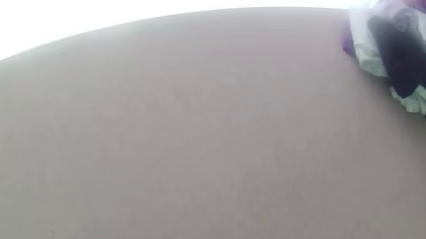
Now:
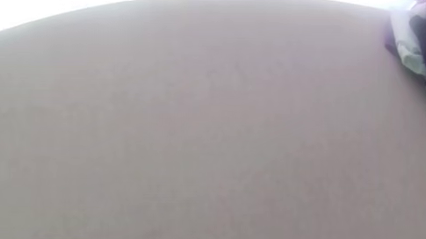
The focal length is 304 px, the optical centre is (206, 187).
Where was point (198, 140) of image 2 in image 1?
[142, 179]
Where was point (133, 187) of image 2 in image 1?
[83, 232]
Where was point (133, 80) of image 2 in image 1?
[79, 123]
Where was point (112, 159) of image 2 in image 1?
[63, 206]
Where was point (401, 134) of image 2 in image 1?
[360, 144]
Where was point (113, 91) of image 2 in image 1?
[60, 137]
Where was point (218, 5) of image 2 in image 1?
[163, 31]
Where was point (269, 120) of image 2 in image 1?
[213, 150]
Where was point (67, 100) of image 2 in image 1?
[19, 150]
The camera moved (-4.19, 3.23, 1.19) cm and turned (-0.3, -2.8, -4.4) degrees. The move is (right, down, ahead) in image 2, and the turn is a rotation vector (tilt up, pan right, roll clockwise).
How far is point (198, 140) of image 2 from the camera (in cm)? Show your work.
Same point in image 1: (142, 179)
Lens distortion: small
With the camera's turn undone = (142, 179) rotated by (0.3, 2.8, 4.4) degrees = (158, 173)
Shift in x = 158 - 198 = -40 px
Pixels from centre = 158 - 206 = -48 px
Depth = (focal length * move right - pixels from centre * move ahead) / shift = (304 * (-4.19) - (-48) * 1.19) / (-40) = (-1273.76 - (-57.12)) / (-40) = -1216.64 / (-40) = 30.4 cm
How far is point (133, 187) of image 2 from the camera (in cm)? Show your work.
Same point in image 1: (83, 232)
Lens distortion: too large to triangulate
Depth by eye ~ 26.5 cm
